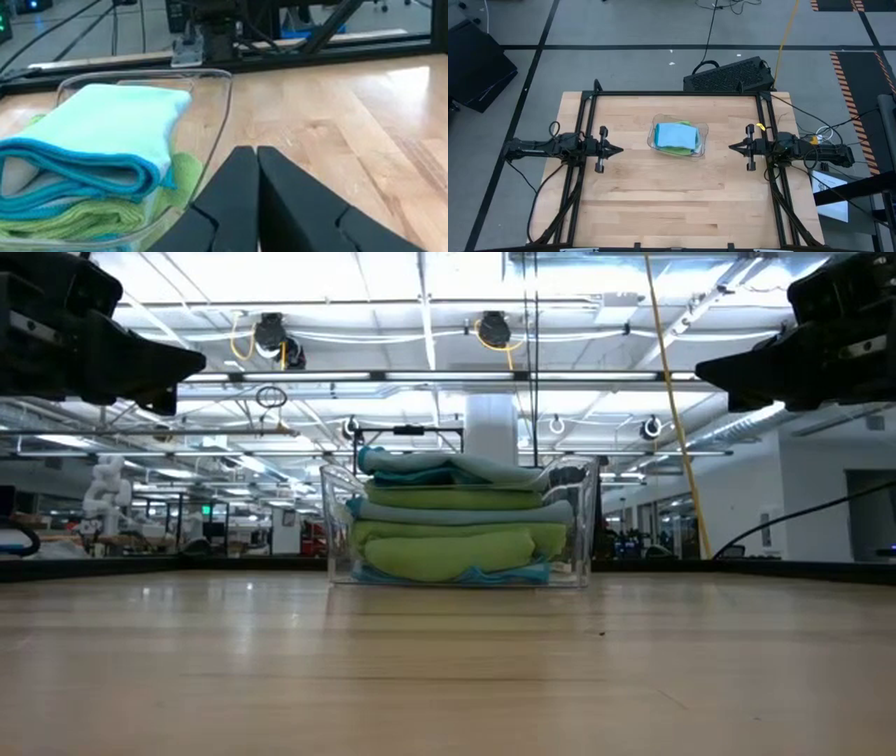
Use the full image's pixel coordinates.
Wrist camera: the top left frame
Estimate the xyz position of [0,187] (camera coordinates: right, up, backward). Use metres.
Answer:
(-0.124, -0.034, -0.260)

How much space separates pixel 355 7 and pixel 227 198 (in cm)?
71.9

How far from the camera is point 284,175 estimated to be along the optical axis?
90mm

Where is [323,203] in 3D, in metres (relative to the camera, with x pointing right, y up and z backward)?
(0.016, -0.012, -0.077)

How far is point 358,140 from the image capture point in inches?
19.88

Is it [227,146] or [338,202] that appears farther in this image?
[227,146]

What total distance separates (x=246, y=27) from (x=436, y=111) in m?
0.379

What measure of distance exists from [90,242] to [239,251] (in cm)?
20.6

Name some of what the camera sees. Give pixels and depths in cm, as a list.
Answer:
- towels [84,160]: 24.9 cm

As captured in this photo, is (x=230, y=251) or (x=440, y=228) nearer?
(x=230, y=251)

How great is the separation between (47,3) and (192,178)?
4.655 m

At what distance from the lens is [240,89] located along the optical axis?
0.672 meters

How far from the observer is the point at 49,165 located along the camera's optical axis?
0.251 m

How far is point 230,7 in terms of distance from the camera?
736mm

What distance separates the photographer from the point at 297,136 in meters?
0.527

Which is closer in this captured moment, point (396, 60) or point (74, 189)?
point (74, 189)

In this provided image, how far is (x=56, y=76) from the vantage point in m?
0.786

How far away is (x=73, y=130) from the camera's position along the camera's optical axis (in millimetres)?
288
